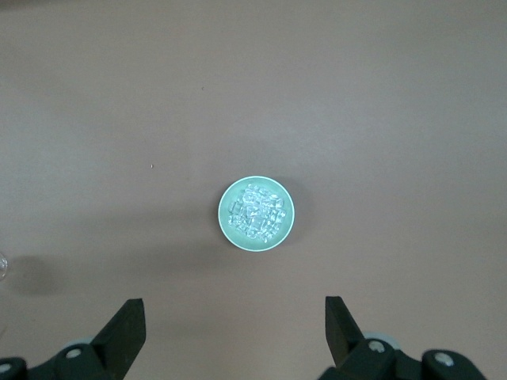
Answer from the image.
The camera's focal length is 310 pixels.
Ignore everything else; how wide is the ice? A rough figure will do. Answer in a sentence.

I'd say 10 centimetres.

Find the distance between the ice and the camera. A rough figure will do. Tell me briefly.

57 centimetres from the camera.

